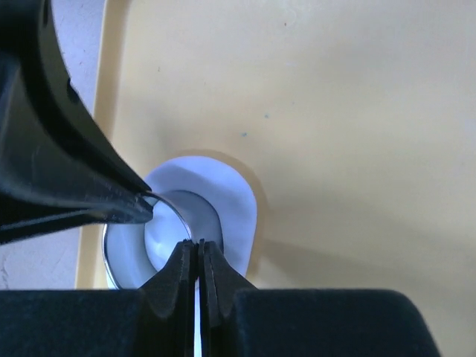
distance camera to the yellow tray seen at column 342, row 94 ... 0.140m.
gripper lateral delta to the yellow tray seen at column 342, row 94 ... Right: 0.063m.
